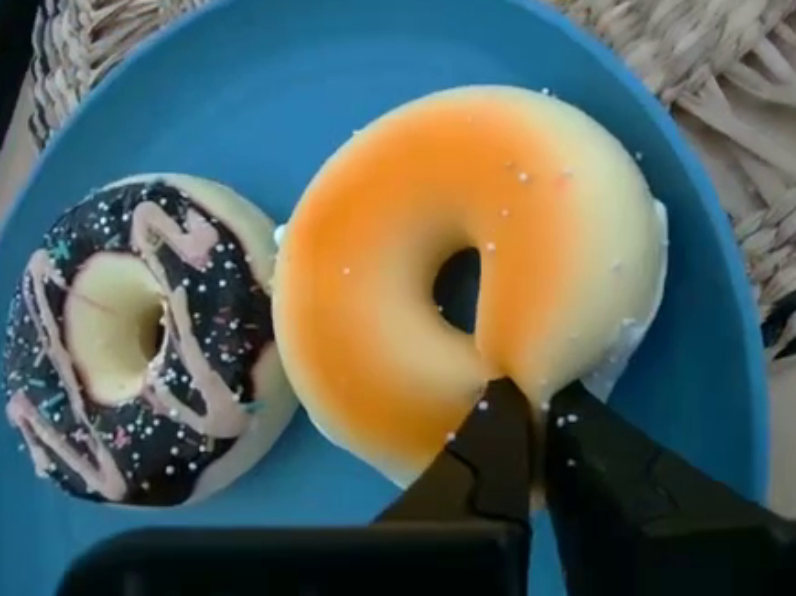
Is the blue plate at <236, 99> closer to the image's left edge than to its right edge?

yes

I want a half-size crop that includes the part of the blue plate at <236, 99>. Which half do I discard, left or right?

right

